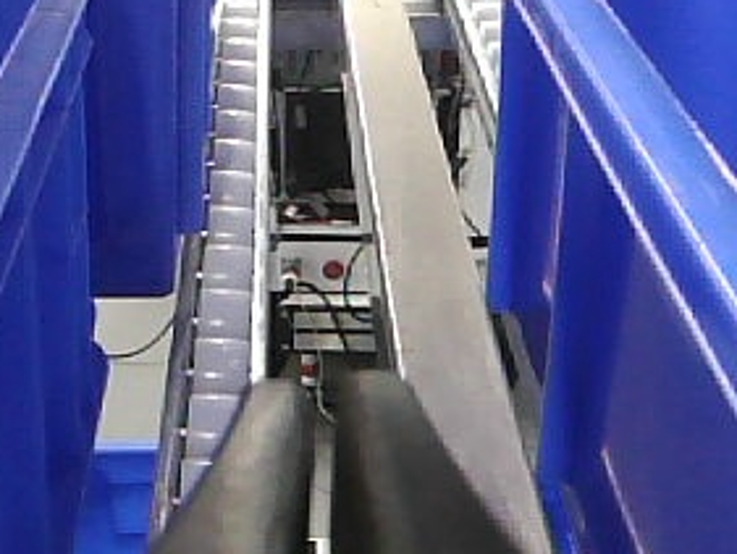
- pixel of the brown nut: no brown nut in this image
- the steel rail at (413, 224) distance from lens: 0.549 metres
